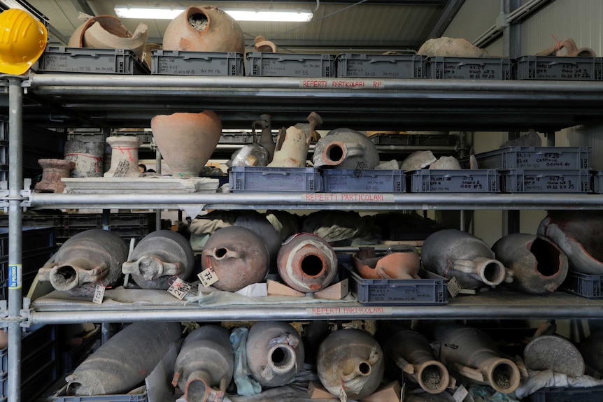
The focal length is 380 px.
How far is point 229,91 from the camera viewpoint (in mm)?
2359

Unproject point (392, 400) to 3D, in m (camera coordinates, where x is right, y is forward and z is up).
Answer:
(0.55, 2.30, -1.21)

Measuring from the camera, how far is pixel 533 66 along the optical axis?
95.4 inches

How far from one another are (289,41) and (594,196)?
539 centimetres

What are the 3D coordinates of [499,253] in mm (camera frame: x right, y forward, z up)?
(1361, 2617, -360)

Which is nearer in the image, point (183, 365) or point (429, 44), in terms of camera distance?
point (183, 365)

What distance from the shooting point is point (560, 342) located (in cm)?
250

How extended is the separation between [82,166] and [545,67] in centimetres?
315

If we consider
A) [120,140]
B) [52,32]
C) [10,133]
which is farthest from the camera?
[52,32]

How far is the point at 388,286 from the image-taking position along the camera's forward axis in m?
2.30

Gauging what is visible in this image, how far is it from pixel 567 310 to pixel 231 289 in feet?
6.72

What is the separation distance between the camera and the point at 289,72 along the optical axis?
93.6 inches

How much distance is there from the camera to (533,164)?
8.00 feet

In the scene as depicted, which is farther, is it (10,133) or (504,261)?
(504,261)

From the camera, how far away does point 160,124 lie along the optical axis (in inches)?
98.2

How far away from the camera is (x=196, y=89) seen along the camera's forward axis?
2.37 meters

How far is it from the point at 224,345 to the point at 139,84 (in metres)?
1.67

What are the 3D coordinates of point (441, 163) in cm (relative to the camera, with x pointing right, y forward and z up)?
(91, 249, 24)

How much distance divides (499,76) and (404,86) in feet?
2.18

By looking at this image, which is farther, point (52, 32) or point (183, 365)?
point (52, 32)

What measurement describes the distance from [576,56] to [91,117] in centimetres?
355

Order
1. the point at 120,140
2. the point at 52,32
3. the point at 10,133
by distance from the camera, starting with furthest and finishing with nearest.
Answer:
1. the point at 52,32
2. the point at 120,140
3. the point at 10,133

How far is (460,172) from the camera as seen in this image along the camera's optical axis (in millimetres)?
2381
